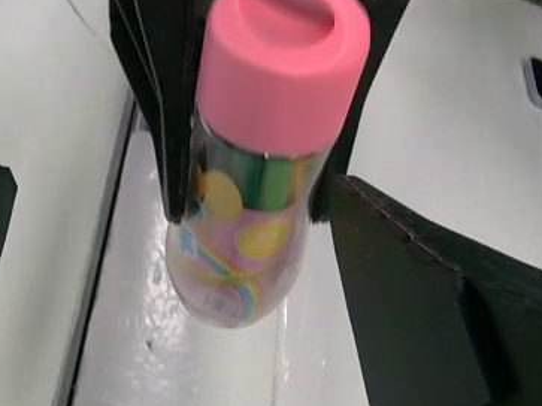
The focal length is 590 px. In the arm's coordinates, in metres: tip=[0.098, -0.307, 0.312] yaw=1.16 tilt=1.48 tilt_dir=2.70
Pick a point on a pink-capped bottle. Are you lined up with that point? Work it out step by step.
Pink-capped bottle: pixel (285, 50)
Spot straight below the gripper: (29, 383)
Gap right in the picture ≈ 0.018 m
Gap up in the picture ≈ 0.023 m
Picture right, in the arm's axes = (cos(yaw), sin(yaw)) = (cos(1.16), sin(1.16)) = (0.399, 0.917)
Picture up, in the arm's axes = (-sin(yaw), cos(yaw)) = (-0.917, 0.399)
Move = gap right * picture right + gap up * picture up = 0.018 * (0.399, 0.917) + 0.023 * (-0.917, 0.399) = (-0.014, 0.026) m
Goal = tip + move = (0.098, -0.307) + (-0.014, 0.026) = (0.084, -0.281) m
Distance to move = sqrt((-0.014)^2 + 0.026^2) = 0.030 m
Lined up (within 0.02 m)? 0.030 >= 0.02, so no
